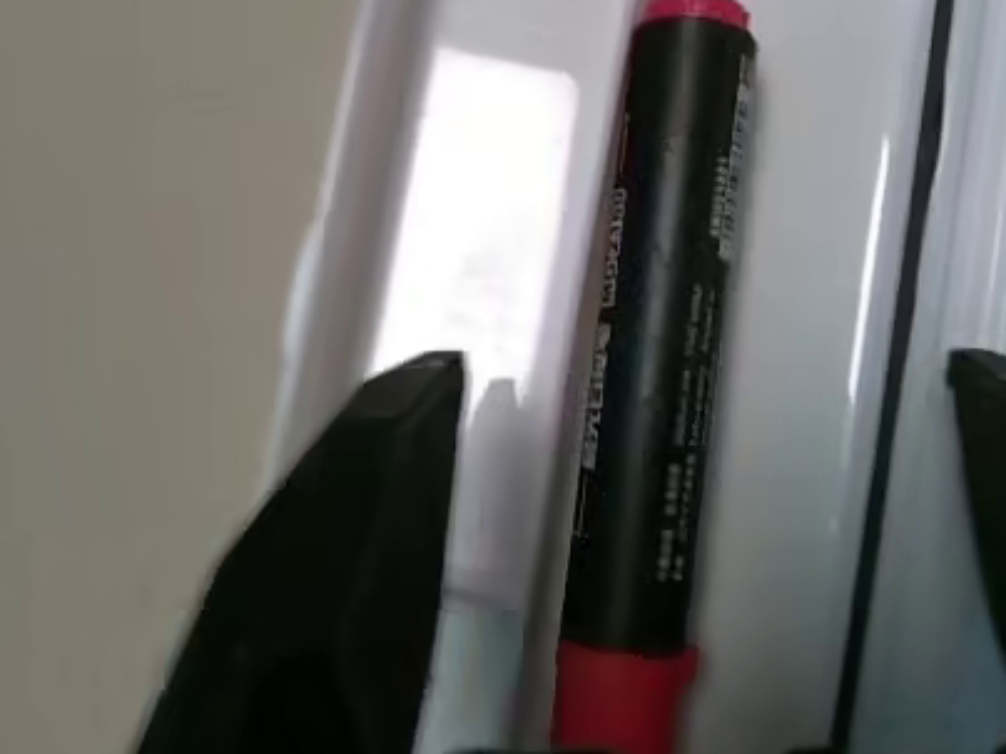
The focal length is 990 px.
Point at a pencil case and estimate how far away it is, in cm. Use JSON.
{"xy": [817, 58], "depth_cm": 15.3}
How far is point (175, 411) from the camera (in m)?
0.15
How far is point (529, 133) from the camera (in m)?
0.15
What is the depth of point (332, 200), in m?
0.15
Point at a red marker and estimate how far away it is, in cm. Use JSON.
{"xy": [663, 409], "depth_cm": 13.7}
